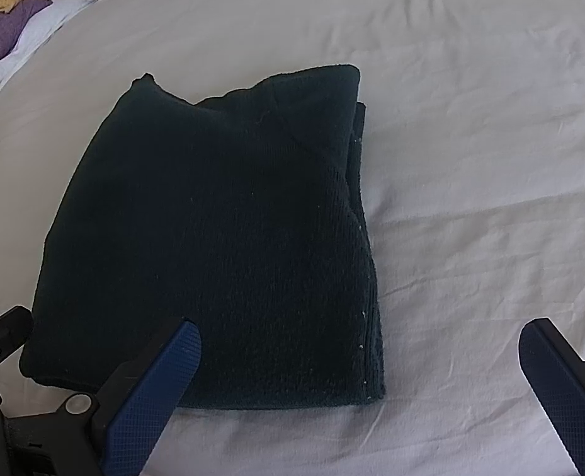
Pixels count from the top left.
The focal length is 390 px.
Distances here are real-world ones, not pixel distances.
Q: how far away is point (210, 77) from point (385, 400)
A: Estimated: 38.4 cm.
Q: Now find how far point (221, 42) is from point (179, 83).
A: Around 9.3 cm, point to point.
Q: Point (210, 77) — depth?
A: Estimated at 42.3 cm.
Q: Determine whether point (179, 83) is positioned at a distance of less than 20 cm from the camera. Answer yes or no.
A: No
Q: Distance, point (560, 178) to point (67, 180)?
A: My estimate is 47.4 cm.
Q: Would point (221, 42) be more than 30 cm from the camera in this shot? Answer yes or no.
A: Yes
Q: Camera distance of point (560, 178)?
A: Looks like 23.0 cm.
